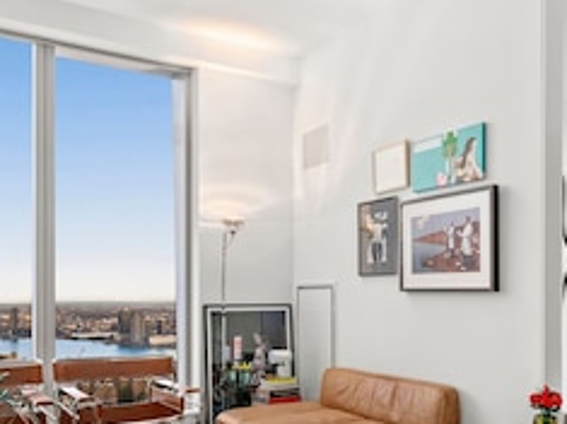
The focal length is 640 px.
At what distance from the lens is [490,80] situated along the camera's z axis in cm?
375

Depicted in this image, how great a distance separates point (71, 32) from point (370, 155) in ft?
7.27

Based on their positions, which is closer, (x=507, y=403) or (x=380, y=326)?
(x=507, y=403)

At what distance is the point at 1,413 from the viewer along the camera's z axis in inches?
139

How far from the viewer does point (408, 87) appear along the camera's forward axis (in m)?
4.38

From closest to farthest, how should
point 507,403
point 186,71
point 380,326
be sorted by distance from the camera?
point 507,403, point 380,326, point 186,71

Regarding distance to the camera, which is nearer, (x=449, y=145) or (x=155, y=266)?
(x=449, y=145)

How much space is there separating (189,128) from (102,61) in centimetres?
78

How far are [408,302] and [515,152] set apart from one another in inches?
47.4

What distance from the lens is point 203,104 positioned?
519 cm

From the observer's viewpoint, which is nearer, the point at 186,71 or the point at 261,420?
the point at 261,420

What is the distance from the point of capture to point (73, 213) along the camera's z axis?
4.69 meters

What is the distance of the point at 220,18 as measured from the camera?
16.0ft

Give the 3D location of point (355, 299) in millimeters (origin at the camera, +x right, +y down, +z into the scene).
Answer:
(543, 667, 4674)

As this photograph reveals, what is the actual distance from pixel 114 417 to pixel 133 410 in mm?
123

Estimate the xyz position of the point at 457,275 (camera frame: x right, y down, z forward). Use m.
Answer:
(1.04, 0.39, 3.77)

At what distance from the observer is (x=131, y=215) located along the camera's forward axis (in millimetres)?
4904

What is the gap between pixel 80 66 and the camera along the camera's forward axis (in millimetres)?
4920

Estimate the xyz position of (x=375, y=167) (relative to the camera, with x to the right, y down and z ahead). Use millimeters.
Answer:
(653, -287, 4568)

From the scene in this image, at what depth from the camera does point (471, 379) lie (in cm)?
363

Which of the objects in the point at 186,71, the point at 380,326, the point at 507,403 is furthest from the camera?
the point at 186,71

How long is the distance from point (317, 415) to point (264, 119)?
2.55 metres

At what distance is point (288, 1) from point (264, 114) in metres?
1.08
